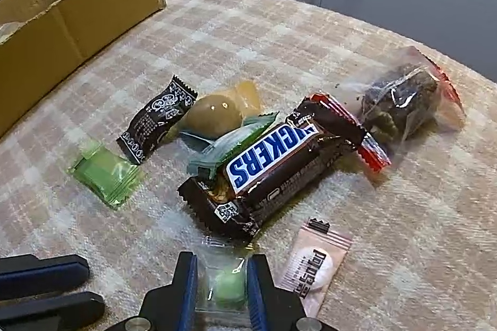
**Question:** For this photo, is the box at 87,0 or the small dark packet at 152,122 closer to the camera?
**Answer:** the small dark packet

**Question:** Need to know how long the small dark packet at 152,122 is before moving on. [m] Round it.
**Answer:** about 0.05 m

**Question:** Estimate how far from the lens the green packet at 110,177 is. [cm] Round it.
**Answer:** about 17 cm

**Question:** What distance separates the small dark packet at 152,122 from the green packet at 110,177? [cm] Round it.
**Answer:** about 4 cm

